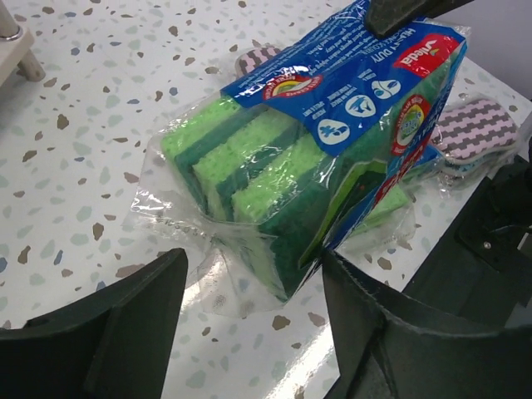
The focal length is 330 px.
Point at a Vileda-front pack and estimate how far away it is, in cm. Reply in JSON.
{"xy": [281, 161], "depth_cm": 10.9}
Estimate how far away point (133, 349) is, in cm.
8.8
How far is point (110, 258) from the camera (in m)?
0.35
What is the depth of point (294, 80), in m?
0.13
